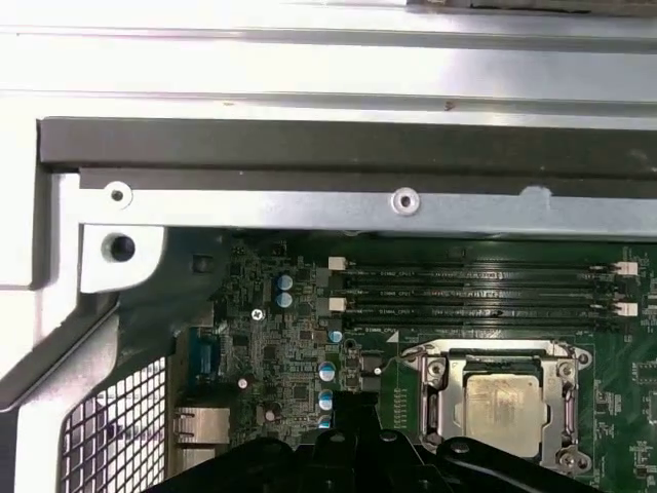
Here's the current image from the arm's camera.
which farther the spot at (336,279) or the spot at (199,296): the spot at (336,279)
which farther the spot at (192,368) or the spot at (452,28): the spot at (452,28)
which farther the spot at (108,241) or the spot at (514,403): the spot at (514,403)
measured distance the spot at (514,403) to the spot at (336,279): 4 inches
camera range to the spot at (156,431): 7 inches
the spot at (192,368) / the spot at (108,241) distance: 6 inches
